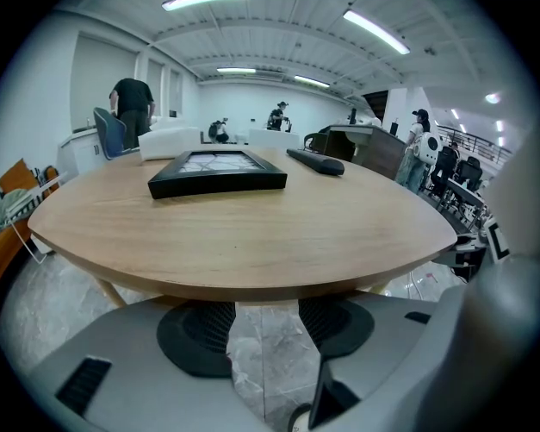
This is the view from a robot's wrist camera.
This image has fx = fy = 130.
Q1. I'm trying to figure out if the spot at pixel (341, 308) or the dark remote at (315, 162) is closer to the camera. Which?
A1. The spot at pixel (341, 308) is closer to the camera.

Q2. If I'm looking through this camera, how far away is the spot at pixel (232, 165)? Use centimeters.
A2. Looks like 13.0 centimeters.

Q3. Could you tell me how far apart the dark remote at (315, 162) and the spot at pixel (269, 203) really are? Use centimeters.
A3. Approximately 15.2 centimeters.

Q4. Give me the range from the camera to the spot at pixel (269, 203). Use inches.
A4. It's about 3.6 inches away.

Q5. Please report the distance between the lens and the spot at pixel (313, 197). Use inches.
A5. About 4.3 inches from the camera.

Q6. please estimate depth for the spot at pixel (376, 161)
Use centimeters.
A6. 87.7 centimeters or so.

